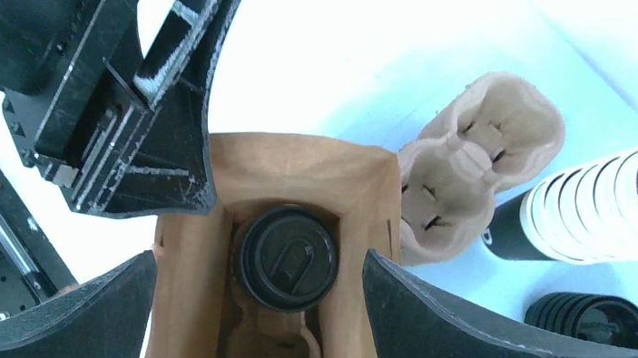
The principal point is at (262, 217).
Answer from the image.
From the gripper camera's point of view, where exactly is the takeout coffee? Please answer with x, y, z in centimetres using the axes x right, y down, z forward. (2.1, 3.4, 32.1)
